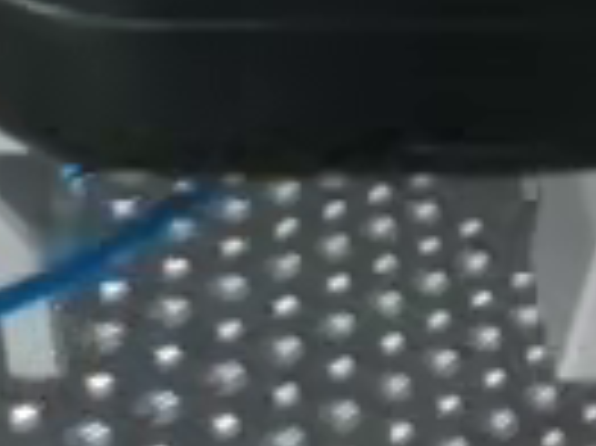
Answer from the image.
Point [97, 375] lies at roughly 27.9 centimeters from the camera.
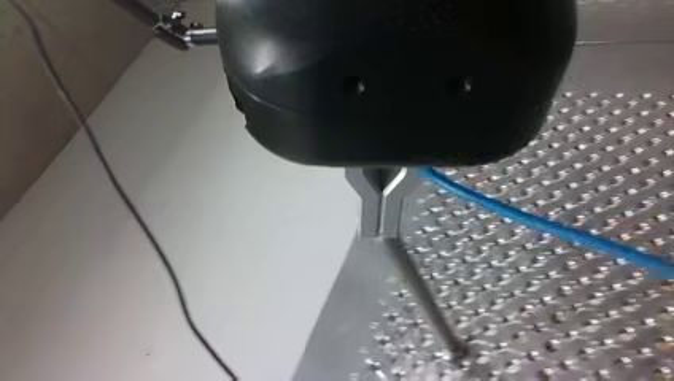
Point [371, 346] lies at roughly 36.2 centimeters from the camera.
